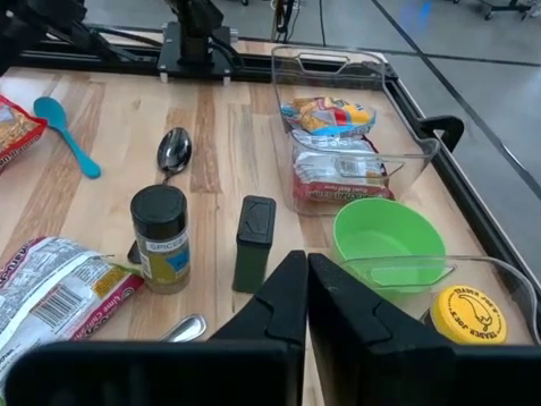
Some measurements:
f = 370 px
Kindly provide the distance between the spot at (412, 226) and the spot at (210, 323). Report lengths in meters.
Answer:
Close to 0.245m.
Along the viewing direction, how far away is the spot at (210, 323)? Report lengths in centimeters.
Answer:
About 34.0cm from the camera.
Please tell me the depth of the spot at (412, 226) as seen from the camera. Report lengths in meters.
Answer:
Around 0.417m.
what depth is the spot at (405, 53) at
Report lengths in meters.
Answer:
I'd estimate 3.234m.
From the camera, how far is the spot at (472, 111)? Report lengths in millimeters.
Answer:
I'd say 2632mm.
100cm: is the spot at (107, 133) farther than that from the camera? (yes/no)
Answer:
no
